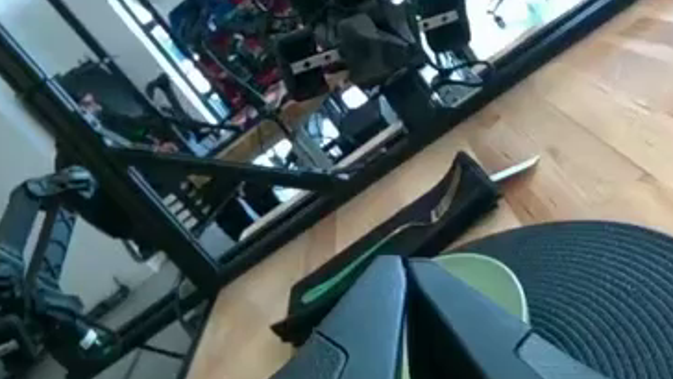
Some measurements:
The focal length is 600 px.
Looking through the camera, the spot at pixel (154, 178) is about 78 centimetres away.
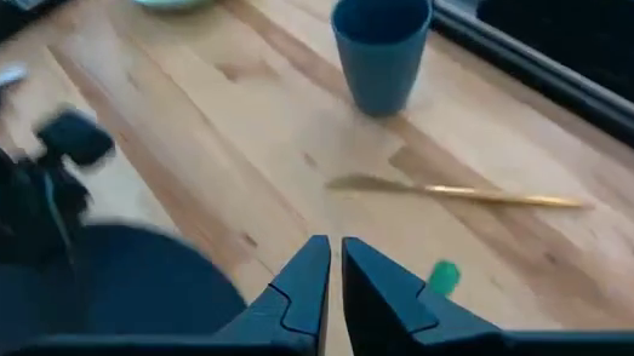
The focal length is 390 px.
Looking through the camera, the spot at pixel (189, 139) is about 42 centimetres away.
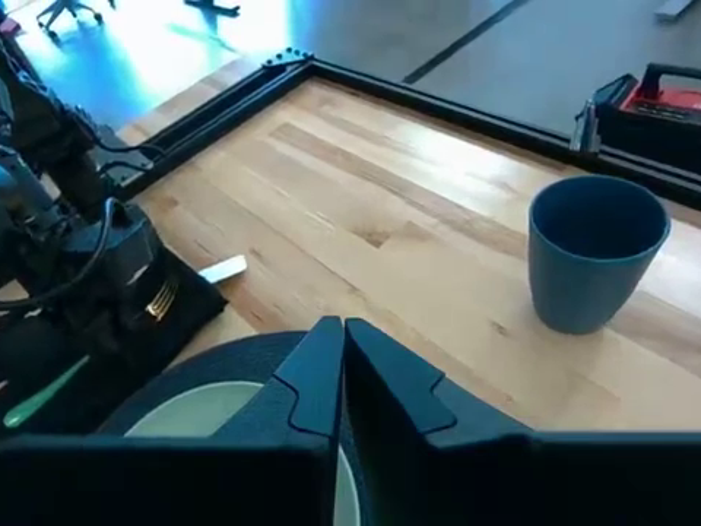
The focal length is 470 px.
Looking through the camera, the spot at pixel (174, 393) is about 40 centimetres away.
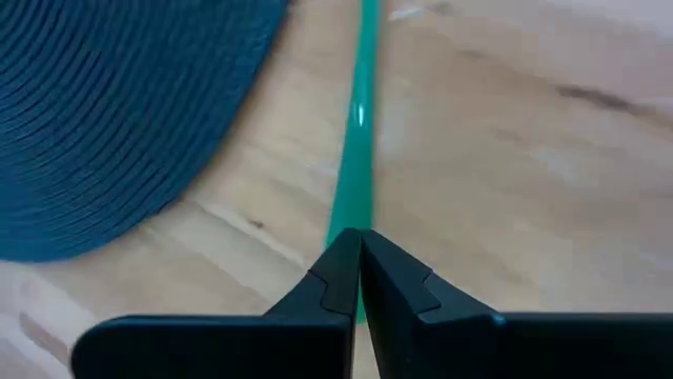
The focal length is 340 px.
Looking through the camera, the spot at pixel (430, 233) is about 11 centimetres away.
